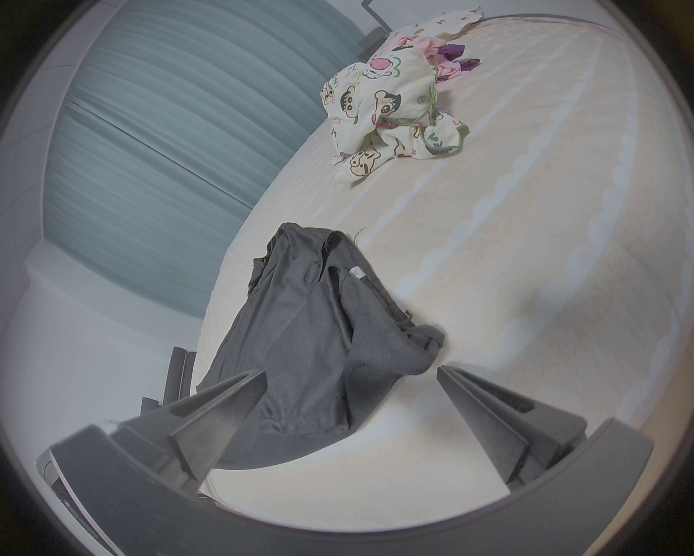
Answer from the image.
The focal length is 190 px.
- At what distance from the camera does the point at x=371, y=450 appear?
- 9.8 centimetres
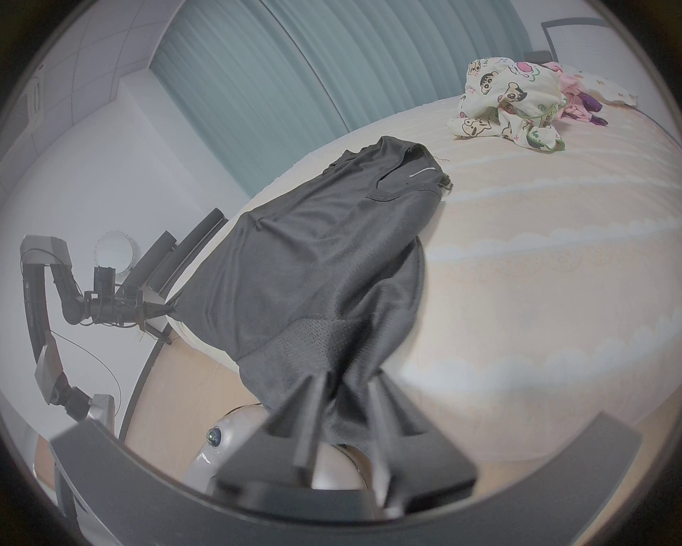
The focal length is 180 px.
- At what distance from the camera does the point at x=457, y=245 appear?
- 11.4 centimetres
